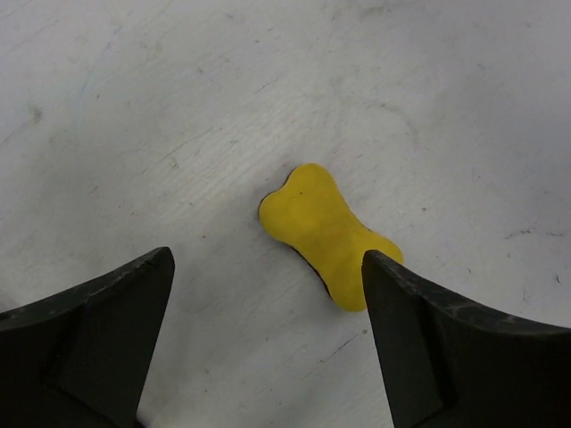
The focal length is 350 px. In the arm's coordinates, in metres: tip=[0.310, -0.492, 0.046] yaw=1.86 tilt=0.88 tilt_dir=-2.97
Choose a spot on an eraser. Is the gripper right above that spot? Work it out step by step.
Eraser: pixel (328, 234)
Spot straight below the gripper: (260, 249)
Offset right in the image ≈ 0.031 m
Offset up in the image ≈ 0.009 m
Image right, in the arm's axes = (cos(yaw), sin(yaw)) = (cos(1.86), sin(1.86)) = (-0.285, 0.958)
Image up, in the arm's axes = (-sin(yaw), cos(yaw)) = (-0.958, -0.285)
Move = offset right · image right + offset up · image up = 0.031 · (-0.285, 0.958) + 0.009 · (-0.958, -0.285) = (-0.017, 0.027) m
Goal = tip + move = (0.310, -0.492) + (-0.017, 0.027) = (0.293, -0.465) m
Distance to move = √((-0.017)² + 0.027²) = 0.032 m
Lined up (within 0.02 m)? 0.032 ≥ 0.02, so no
